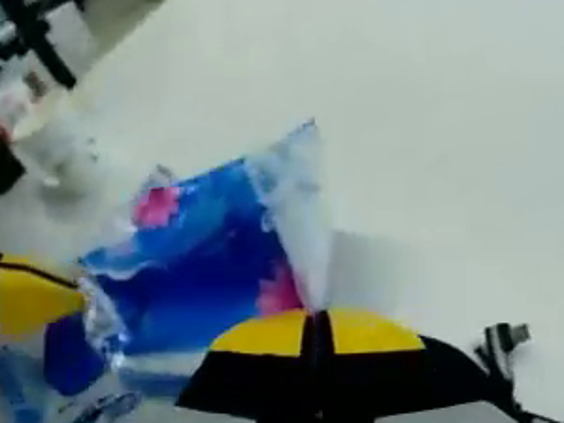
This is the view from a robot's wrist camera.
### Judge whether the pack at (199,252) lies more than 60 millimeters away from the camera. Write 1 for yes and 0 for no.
1

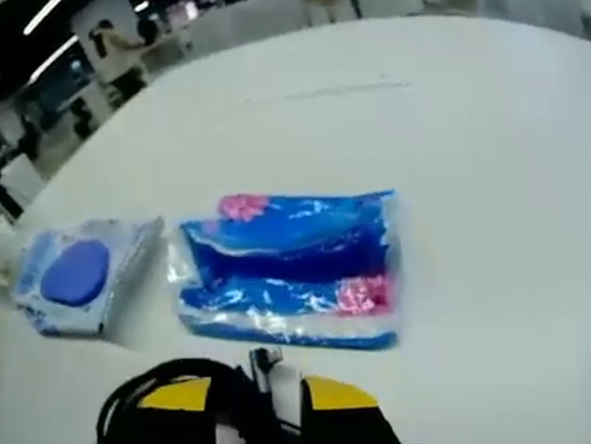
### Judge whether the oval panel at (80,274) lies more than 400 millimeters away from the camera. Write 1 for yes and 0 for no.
0

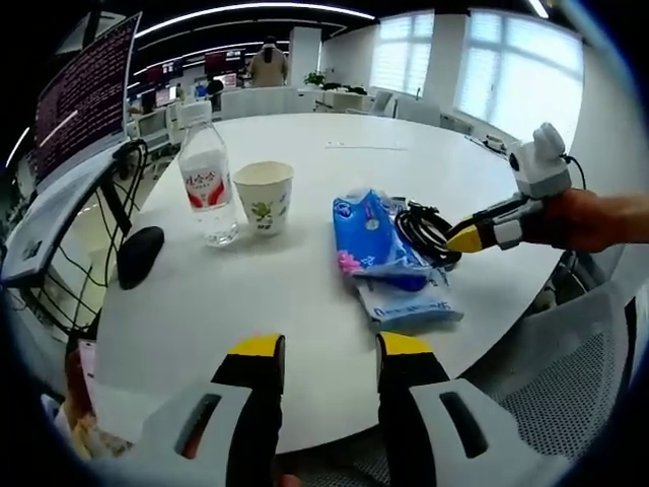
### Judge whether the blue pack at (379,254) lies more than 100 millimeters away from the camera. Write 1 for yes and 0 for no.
1

